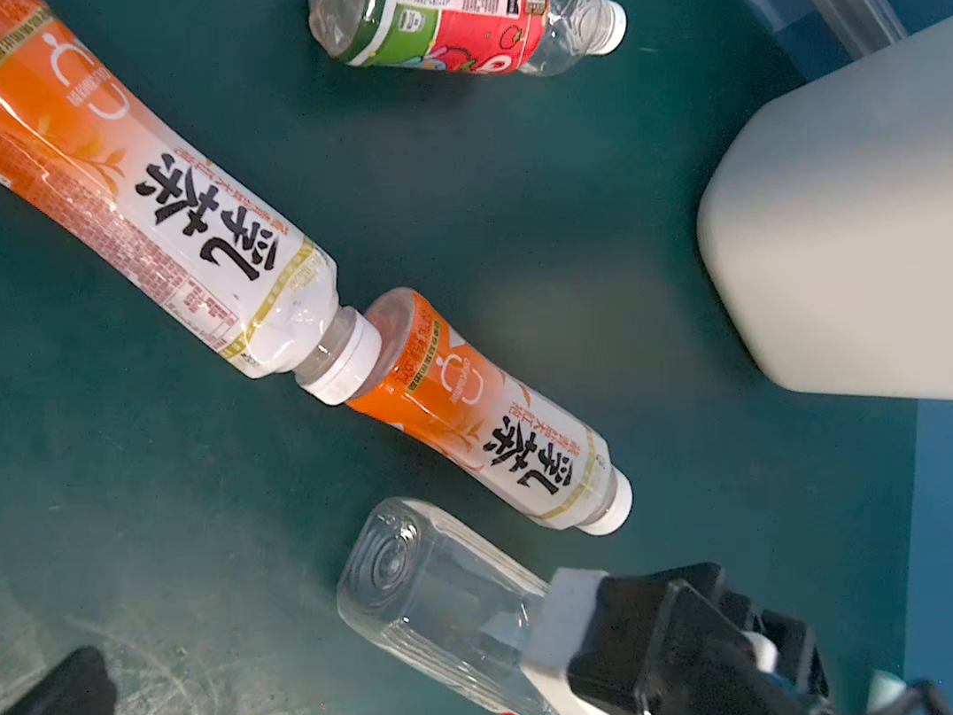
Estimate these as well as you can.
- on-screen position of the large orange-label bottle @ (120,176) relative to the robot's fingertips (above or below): above
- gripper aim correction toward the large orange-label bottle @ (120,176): left 0.095 m; up 0.037 m
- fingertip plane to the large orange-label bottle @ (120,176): 0.145 m
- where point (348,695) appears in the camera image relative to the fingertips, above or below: below
